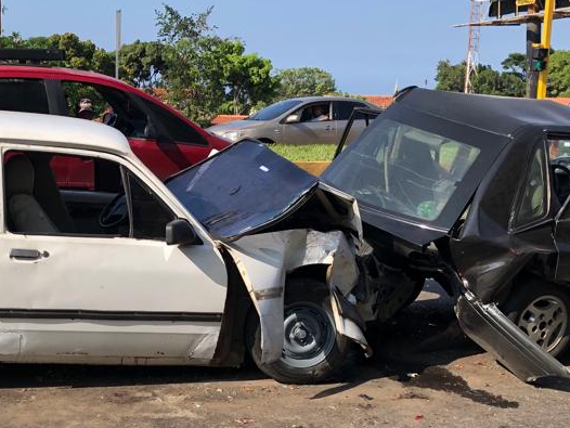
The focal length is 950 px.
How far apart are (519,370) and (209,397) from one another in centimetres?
203

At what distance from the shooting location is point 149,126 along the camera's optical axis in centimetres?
920

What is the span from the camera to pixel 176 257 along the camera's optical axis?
18.3 ft

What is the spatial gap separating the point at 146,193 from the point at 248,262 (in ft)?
2.40

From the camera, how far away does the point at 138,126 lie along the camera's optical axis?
920 cm

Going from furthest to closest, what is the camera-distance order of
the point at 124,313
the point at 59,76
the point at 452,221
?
1. the point at 59,76
2. the point at 452,221
3. the point at 124,313

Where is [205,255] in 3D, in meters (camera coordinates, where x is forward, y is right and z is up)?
(5.66, -0.47, -0.25)

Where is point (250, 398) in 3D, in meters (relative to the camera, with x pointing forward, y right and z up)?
(5.85, -0.21, -1.14)

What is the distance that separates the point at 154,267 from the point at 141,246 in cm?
14

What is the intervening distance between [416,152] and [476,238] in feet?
3.62

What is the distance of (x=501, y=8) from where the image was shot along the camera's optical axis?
4319cm

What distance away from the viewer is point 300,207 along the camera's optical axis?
5.98m

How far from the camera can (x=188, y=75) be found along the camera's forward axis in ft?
69.1

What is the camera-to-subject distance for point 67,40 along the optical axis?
198ft

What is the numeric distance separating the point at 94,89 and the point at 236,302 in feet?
14.1

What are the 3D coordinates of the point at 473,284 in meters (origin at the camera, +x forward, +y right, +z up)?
(6.41, 1.25, -0.47)

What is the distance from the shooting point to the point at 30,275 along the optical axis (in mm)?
5306

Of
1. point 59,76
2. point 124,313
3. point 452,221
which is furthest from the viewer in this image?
point 59,76

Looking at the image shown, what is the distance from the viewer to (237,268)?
5750mm

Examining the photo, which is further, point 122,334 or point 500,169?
point 500,169

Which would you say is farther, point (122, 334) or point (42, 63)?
point (42, 63)

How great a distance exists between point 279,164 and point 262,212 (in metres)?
0.65
